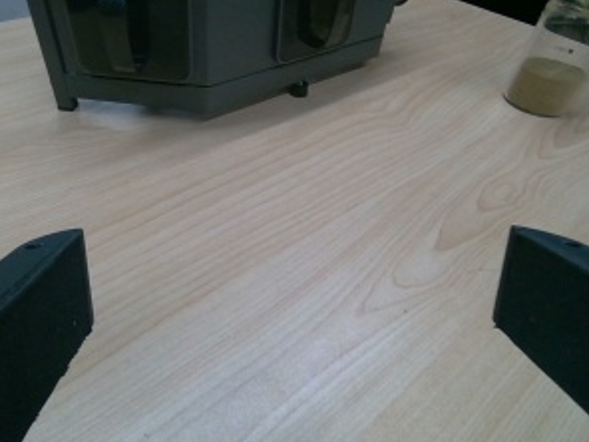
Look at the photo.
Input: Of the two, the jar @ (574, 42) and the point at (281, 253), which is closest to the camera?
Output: The point at (281, 253).
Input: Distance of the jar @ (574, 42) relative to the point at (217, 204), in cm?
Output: 36.1 centimeters.
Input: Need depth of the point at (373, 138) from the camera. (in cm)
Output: 39.6 centimeters.
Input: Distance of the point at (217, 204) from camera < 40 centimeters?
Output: Yes.
